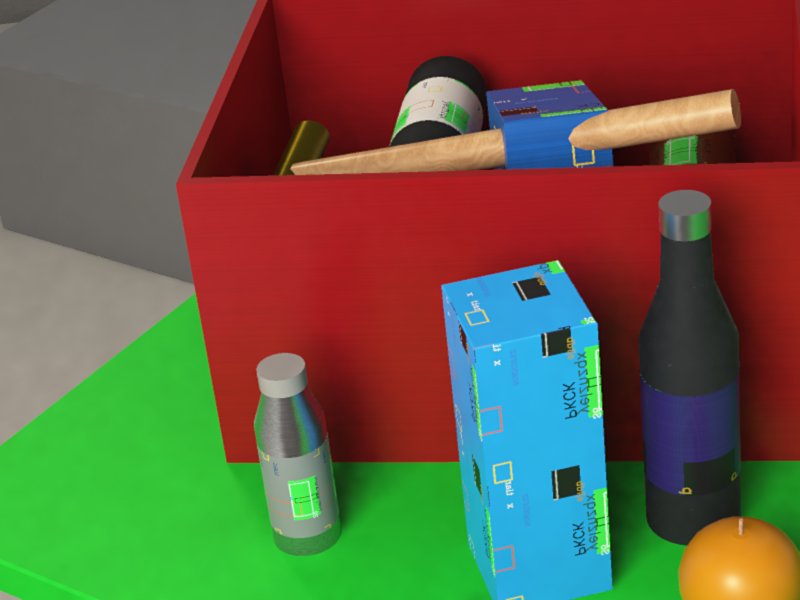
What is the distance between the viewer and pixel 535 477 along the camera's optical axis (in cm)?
117.1

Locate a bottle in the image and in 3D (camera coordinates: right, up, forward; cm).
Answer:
(295, 459), at (-6.5, -9.9, 124.6)

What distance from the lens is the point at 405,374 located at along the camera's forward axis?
1.32 m

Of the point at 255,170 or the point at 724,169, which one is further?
the point at 255,170

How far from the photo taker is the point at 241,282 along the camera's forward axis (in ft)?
4.26

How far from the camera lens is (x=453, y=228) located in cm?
125.5

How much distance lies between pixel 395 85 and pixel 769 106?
28.3 centimetres

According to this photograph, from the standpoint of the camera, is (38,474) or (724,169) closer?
(724,169)

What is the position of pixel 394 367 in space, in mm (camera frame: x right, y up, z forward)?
(-4, -44, 1319)

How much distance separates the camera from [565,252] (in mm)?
1254

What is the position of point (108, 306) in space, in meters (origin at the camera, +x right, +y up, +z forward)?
(-0.428, -0.010, 2.946)

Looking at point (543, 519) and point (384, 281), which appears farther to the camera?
point (384, 281)

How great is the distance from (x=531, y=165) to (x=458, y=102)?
0.476 ft

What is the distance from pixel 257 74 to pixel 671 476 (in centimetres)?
44.4

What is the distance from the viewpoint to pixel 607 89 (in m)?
1.51

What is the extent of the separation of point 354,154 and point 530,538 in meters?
0.31

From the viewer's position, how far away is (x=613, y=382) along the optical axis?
1.30 metres

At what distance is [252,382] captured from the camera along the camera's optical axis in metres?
1.34
